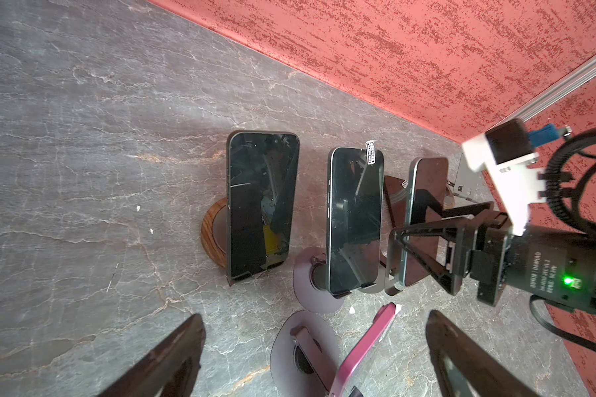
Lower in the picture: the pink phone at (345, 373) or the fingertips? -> the pink phone at (345, 373)
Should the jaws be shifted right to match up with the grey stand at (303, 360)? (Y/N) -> N
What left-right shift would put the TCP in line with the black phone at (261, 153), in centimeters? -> left: 4.6 centimeters
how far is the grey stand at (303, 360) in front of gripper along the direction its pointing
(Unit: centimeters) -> roughly 9.0 centimeters
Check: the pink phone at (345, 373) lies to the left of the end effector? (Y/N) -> N
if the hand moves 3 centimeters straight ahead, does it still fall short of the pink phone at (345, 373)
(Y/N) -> N
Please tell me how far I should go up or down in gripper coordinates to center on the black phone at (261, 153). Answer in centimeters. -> up: 2.9 centimeters
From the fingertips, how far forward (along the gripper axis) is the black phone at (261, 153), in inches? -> roughly 5.4 inches
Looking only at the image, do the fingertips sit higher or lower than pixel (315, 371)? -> higher
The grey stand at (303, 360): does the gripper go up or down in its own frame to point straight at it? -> down
